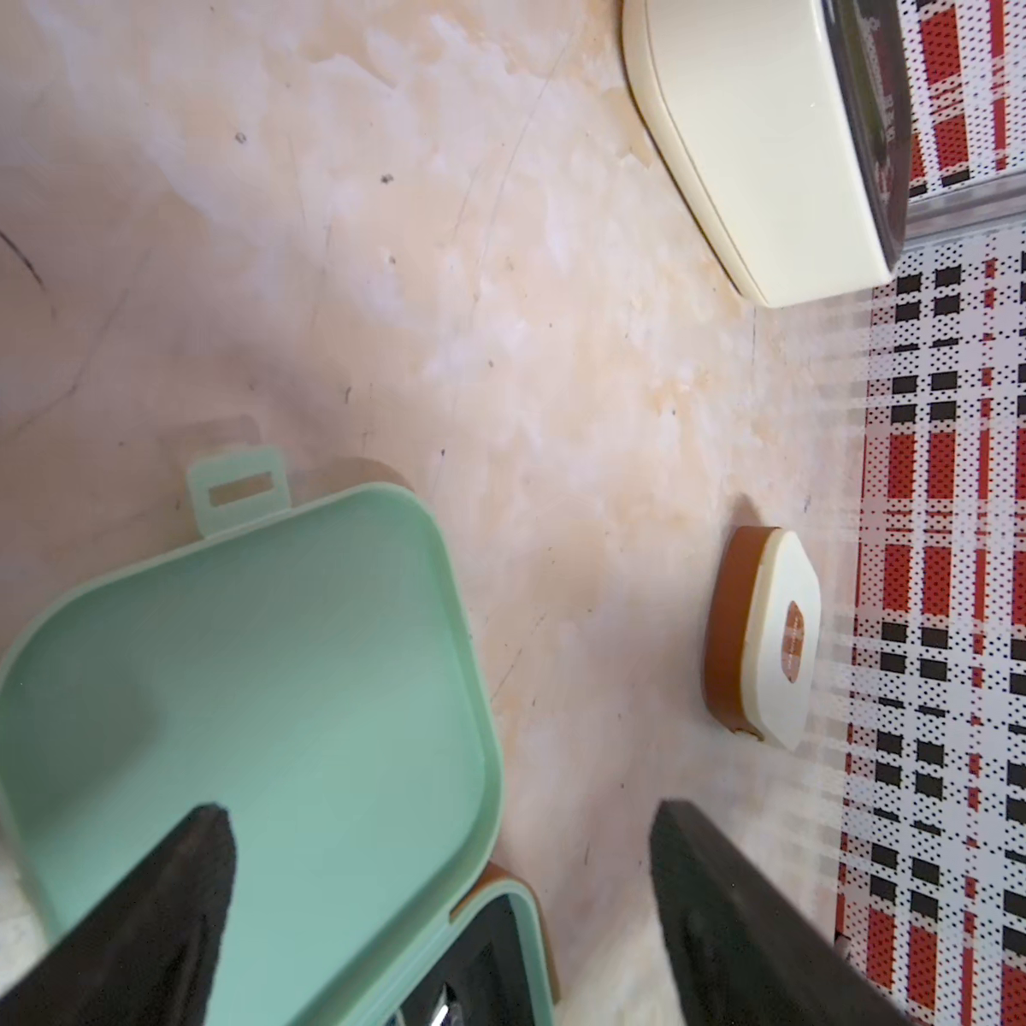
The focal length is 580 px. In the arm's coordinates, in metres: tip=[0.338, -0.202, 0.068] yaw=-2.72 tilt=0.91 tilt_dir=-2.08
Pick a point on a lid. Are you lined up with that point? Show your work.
Lid: at (257, 675)
Spot straight below the gripper: (278, 751)
Gap right in the picture ≈ -0.005 m
Gap up in the picture ≈ 0.016 m
Picture right, in the arm's axes = (cos(yaw), sin(yaw)) = (cos(-2.72), sin(-2.72)) = (-0.912, -0.409)
Picture up, in the arm's axes = (-sin(yaw), cos(yaw)) = (0.409, -0.912)
Move = gap right × picture right + gap up × picture up = -0.005 × (-0.912, -0.409) + 0.016 × (0.409, -0.912) = (0.011, -0.013) m
Target = tip + move = (0.338, -0.202) + (0.011, -0.013) = (0.349, -0.215) m
Distance to move = √(0.011² + (-0.013)²) = 0.017 m
Lined up (within 0.02 m)? 0.017 < 0.02, so yes
